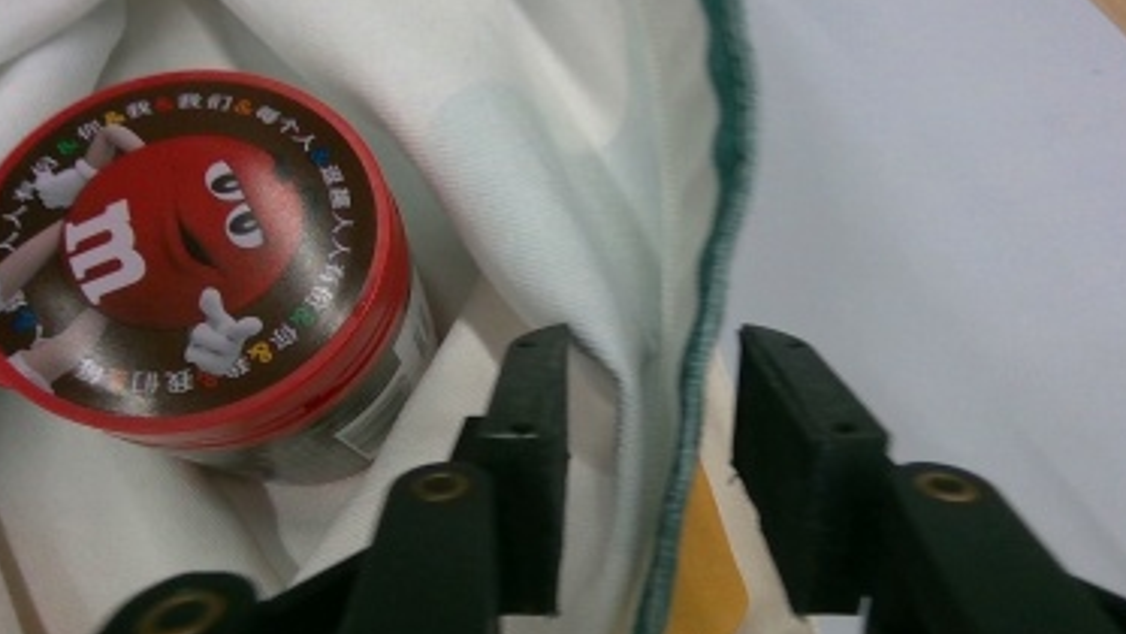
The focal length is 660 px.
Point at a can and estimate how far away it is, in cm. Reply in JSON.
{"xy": [194, 303], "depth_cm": 9.8}
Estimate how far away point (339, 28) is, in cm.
13.7
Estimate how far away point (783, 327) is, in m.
0.192
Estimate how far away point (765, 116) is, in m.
0.216
